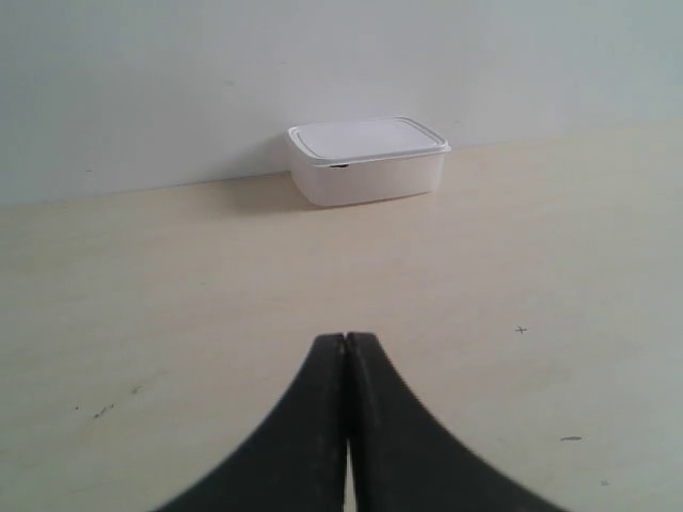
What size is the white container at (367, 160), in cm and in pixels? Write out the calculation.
Physical size ≈ 18.7 cm
Edge pixels: (290, 167), (444, 155)
Size in the image = √((444 - 290)² + (167 - 155)²) = 154 px
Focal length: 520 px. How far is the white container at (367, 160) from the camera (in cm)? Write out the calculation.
Depth = focal length · physical size / size in the image = 520 · 18.7 / 154 = 63.1 cm
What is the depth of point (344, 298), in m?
0.464
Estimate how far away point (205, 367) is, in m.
0.388
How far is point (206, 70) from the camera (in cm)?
60.6
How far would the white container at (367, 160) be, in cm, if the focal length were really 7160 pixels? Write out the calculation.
Depth = focal length · physical size / size in the image = 7160 · 18.7 / 154 = 869.4 cm
